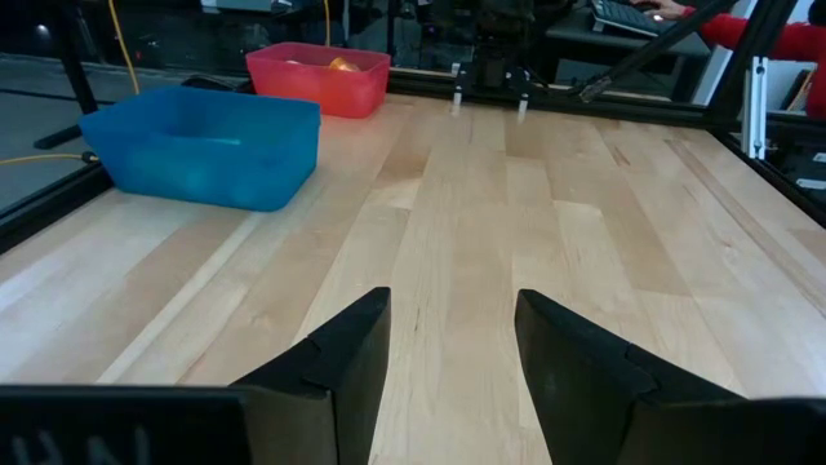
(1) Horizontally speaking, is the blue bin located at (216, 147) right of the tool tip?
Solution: nope
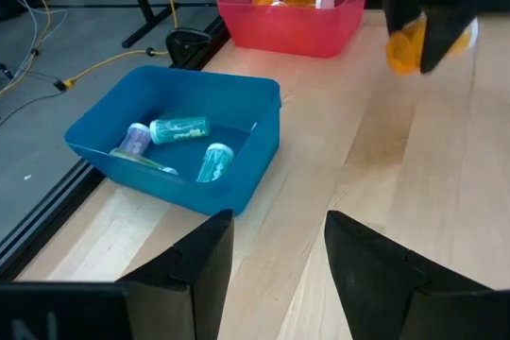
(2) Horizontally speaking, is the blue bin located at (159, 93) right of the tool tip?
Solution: nope
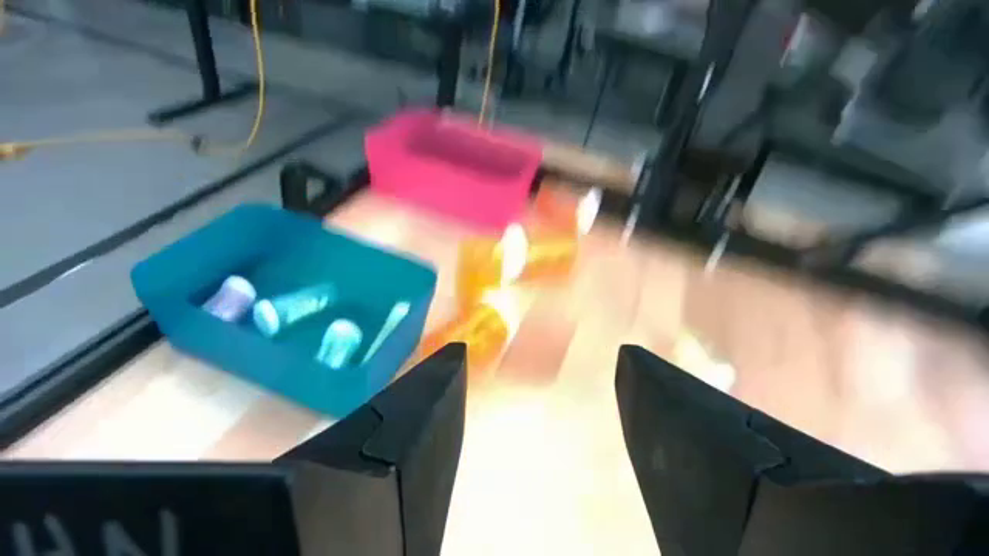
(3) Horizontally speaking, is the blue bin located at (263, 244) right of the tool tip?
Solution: nope
